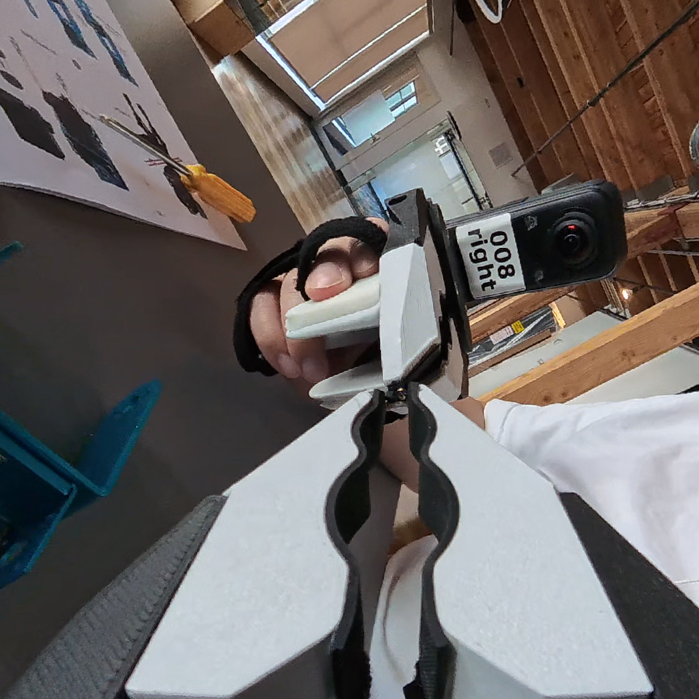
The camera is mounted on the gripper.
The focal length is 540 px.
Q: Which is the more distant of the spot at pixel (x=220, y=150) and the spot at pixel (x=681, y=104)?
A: the spot at pixel (x=681, y=104)
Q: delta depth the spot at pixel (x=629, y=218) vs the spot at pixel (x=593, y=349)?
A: 2675 mm
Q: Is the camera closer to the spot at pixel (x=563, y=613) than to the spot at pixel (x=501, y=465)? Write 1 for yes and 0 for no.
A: 1
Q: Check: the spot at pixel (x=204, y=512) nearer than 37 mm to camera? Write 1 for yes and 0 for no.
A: 0
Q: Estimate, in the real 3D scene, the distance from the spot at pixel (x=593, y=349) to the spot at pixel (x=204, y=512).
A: 2533 mm
